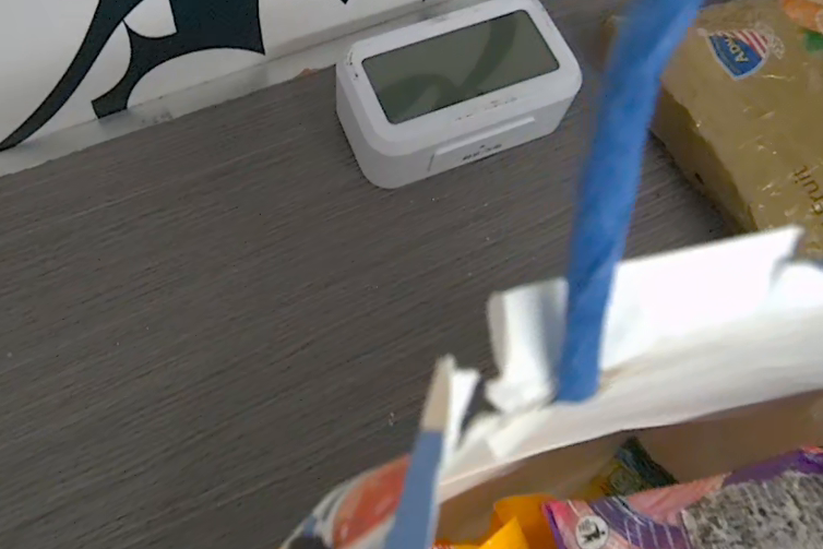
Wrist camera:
In real life, the white digital clock @ (460,86) is about 14.3 centimetres long.
To fit around the white digital clock @ (460,86), the fingers should spread 8.5 centimetres.
From where the picture was taken, the white digital clock @ (460,86) is about 42.3 centimetres away.
